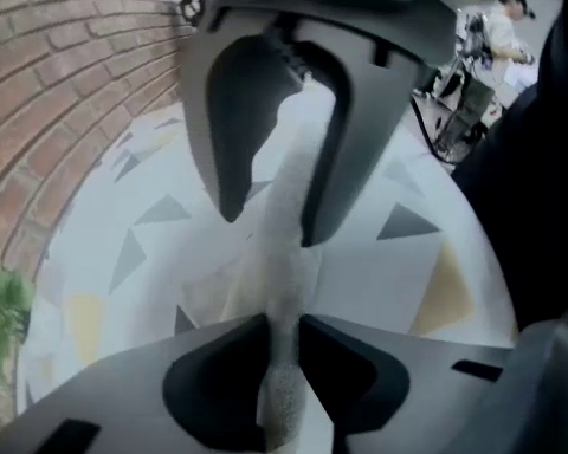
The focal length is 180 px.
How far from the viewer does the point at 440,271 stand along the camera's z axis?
0.429 feet

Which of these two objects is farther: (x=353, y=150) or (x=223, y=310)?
(x=223, y=310)

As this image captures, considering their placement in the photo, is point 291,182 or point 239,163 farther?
point 291,182

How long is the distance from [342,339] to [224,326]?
5.8cm

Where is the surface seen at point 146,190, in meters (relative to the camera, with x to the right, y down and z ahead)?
(-0.180, -0.048, 0.197)

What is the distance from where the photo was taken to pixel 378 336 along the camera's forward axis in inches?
2.43

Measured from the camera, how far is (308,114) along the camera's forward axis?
285mm

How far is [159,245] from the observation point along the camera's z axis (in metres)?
0.154

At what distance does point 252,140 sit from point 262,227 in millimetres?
78

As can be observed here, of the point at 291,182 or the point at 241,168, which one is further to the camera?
the point at 291,182

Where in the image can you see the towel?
(288, 280)

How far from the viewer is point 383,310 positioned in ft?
0.390

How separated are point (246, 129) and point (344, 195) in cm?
6.5

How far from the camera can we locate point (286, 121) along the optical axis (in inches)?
10.70

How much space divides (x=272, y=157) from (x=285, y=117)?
120 millimetres

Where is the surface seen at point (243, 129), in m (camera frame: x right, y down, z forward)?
(-0.022, -0.053, 0.088)

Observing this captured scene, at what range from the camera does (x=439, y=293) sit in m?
0.121

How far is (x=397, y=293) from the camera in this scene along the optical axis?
0.409 feet
